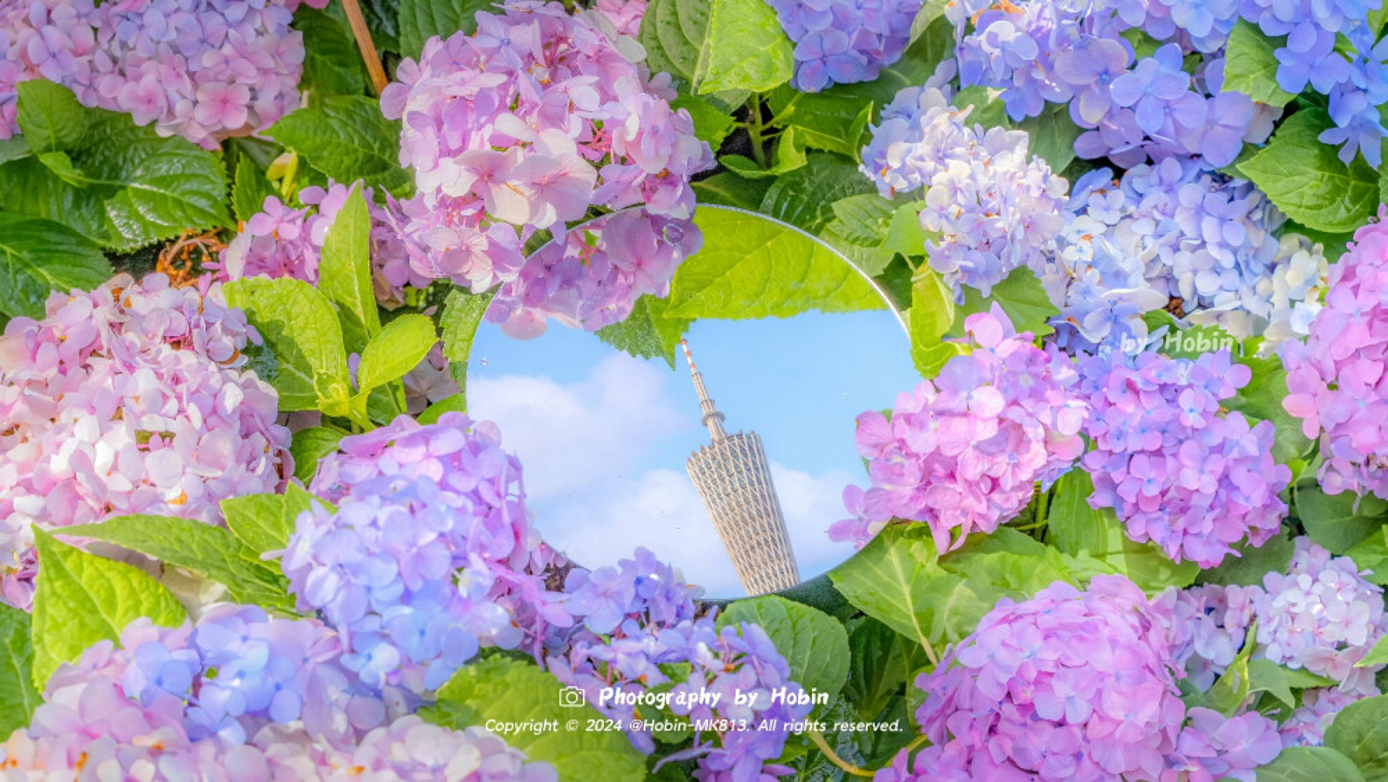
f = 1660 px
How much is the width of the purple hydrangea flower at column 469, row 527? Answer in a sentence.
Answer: Width-wise, the purple hydrangea flower at column 469, row 527 comes in at 14.9 centimeters.
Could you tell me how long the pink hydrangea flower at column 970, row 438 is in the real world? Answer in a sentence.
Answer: At full length, the pink hydrangea flower at column 970, row 438 measures close to 16.9 centimeters.
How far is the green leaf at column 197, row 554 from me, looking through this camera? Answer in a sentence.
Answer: The green leaf at column 197, row 554 has a depth from the camera of 85.3 centimeters.
